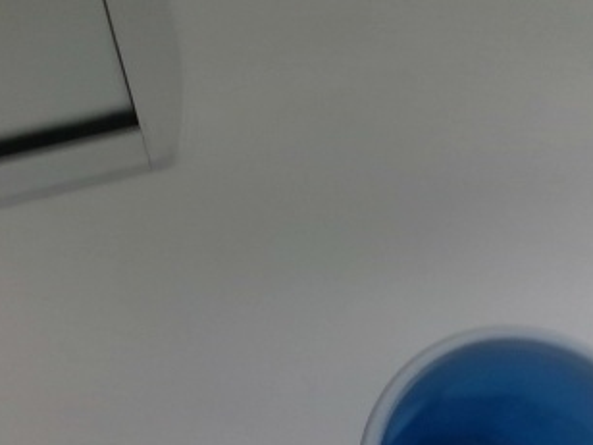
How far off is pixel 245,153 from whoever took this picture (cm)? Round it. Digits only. 30
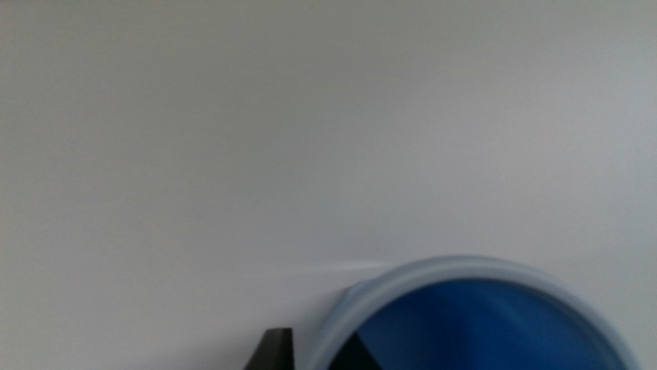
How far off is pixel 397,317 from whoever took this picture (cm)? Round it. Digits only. 16
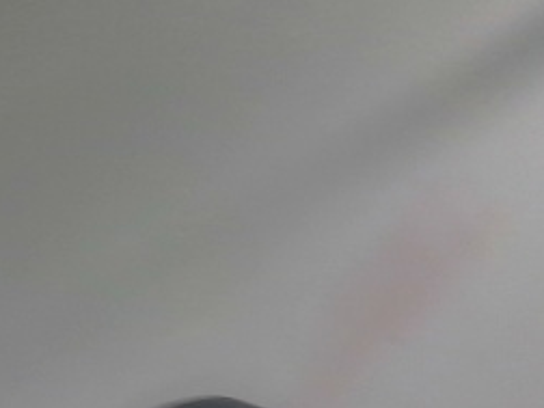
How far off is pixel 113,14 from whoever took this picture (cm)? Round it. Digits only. 41
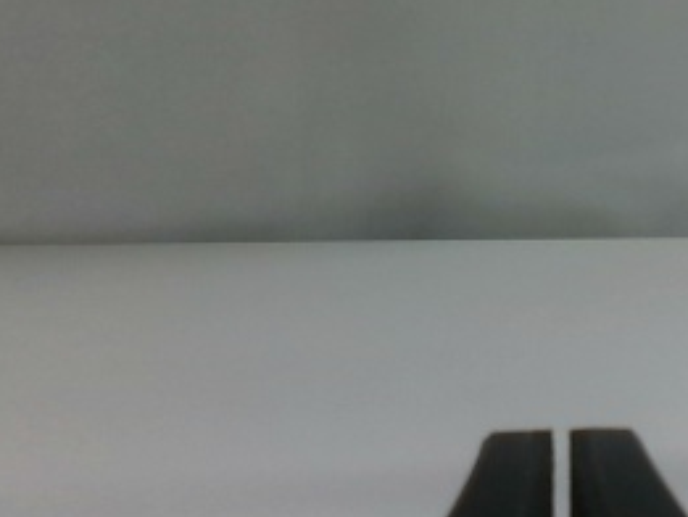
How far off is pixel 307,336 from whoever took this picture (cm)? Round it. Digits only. 54
